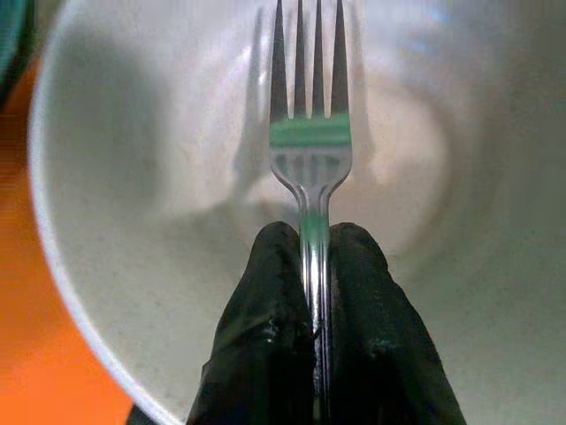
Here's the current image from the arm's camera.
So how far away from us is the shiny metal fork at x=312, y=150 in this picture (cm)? Roughly 10.4 cm
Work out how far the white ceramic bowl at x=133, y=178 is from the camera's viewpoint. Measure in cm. Roughly 11.7 cm
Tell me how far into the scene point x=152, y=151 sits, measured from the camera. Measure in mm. Roughly 124 mm
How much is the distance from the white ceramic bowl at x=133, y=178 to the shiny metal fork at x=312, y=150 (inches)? Roughly 2.3 in
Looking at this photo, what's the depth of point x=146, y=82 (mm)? Roughly 120 mm
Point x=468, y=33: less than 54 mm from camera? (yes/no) No
